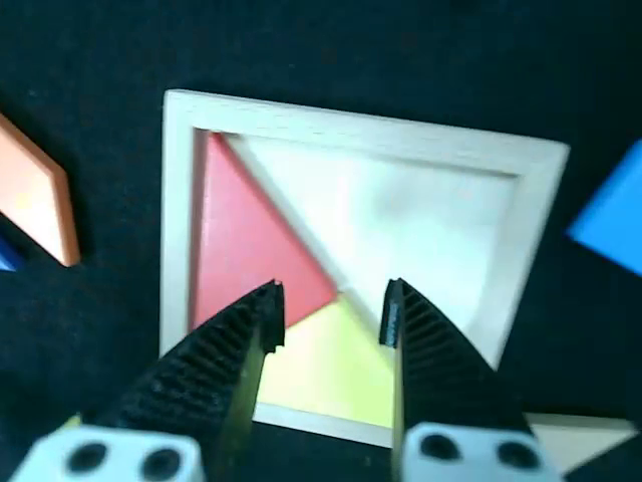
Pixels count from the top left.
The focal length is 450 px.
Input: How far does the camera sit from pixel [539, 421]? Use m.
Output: Roughly 0.169 m.
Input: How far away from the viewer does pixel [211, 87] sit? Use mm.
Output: About 147 mm.
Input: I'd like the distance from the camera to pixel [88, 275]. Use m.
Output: 0.177 m.
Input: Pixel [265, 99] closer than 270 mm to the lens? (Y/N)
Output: Y
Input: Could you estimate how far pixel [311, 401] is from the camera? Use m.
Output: Depth: 0.181 m.
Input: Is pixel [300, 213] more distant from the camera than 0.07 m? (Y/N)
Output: Y
